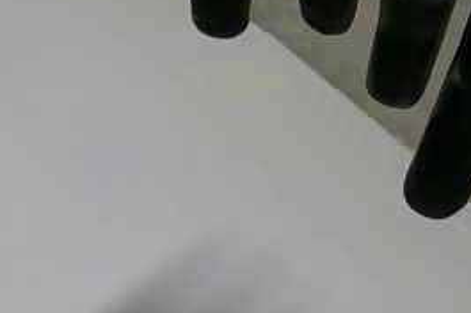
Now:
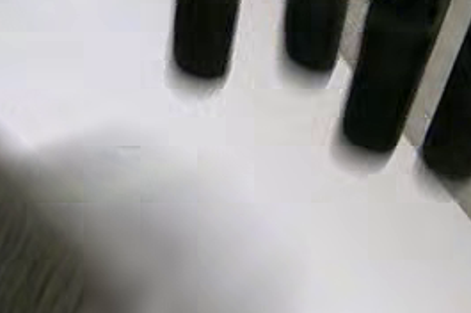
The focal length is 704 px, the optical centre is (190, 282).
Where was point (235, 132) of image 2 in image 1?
[189, 142]
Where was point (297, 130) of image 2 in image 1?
[251, 130]
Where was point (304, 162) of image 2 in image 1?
[258, 155]
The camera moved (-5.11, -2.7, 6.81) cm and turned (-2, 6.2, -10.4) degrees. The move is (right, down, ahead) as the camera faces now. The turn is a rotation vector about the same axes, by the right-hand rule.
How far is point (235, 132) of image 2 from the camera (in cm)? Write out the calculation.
Match in image 1: (189, 142)
Lens distortion: small
Without the rotation = (189, 142) rotated by (2, -6.2, 10.4) degrees = (141, 111)
Parallax in x = 141 - 235 = -94 px
Pixels from centre = 141 - 190 = -49 px
Depth = (focal length · move right - pixels from centre · move ahead) / parallax = (704 · (-5.11) - (-49) · 6.81) / (-94) = (-3597.44 - (-333.69)) / (-94) = -3263.75 / (-94) = 34.7 cm
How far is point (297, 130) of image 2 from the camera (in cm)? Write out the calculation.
Match in image 1: (251, 130)
Lens distortion: small
Without the rotation = (251, 130) rotated by (2, -6.2, 10.4) degrees = (204, 112)
Parallax in x = 204 - 297 = -93 px
Pixels from centre = 204 - 190 = 14 px
Depth = (focal length · move right - pixels from centre · move ahead) / parallax = (704 · (-5.11) - 14 · 6.81) / (-93) = (-3597.44 - 95.34) / (-93) = -3692.78 / (-93) = 39.7 cm
